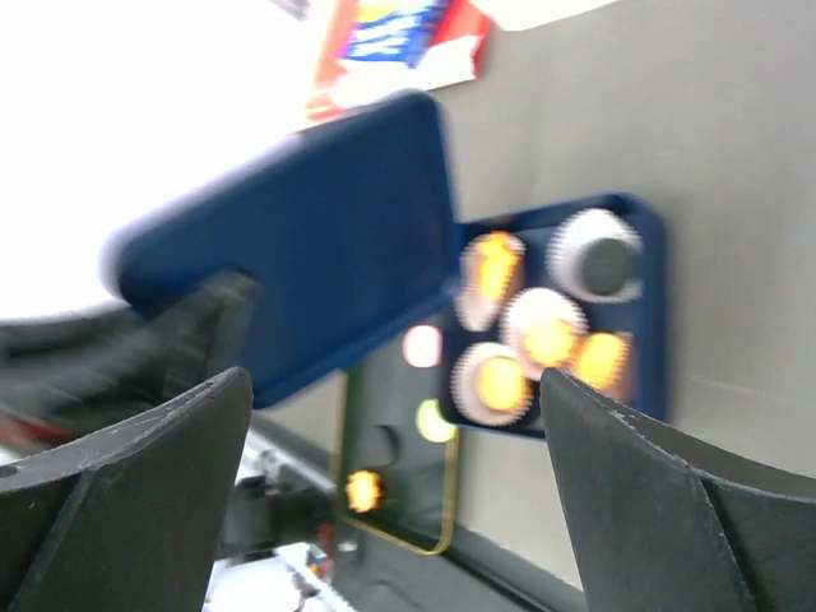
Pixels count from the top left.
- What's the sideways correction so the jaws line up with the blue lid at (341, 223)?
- 0.033m left
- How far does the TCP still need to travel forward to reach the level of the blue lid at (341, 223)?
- 0.133m
